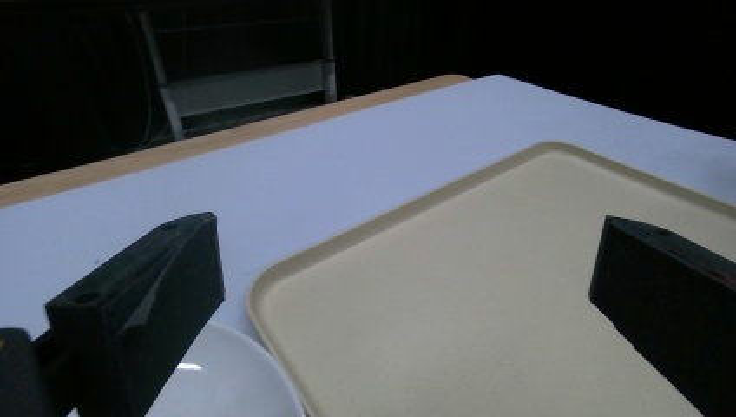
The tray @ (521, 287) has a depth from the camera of 26.2 centimeters.
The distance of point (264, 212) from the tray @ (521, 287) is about 22.2 centimeters.
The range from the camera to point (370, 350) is 22.3 centimeters.
